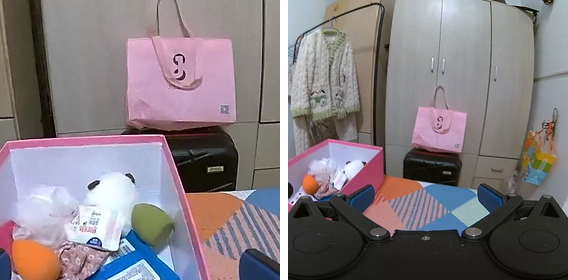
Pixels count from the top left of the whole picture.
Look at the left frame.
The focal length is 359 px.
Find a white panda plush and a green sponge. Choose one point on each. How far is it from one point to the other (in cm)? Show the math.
White panda plush: at (114, 188), depth: about 41.1 cm
Green sponge: at (151, 225), depth: about 37.6 cm
Offset across the image: about 5.5 cm
Depth offset = 41.1 - 37.6 = 3.5 cm
Distance = sqrt(offset across the image^2 + depth offset^2) = sqrt(5.5^2 + 3.5^2) = 6.5 cm
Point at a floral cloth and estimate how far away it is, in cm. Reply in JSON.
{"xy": [79, 261], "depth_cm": 33.1}
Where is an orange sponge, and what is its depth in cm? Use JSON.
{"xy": [33, 263], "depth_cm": 31.2}
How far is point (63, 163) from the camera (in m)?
0.460
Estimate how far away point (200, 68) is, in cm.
99.3
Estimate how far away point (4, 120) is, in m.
1.272
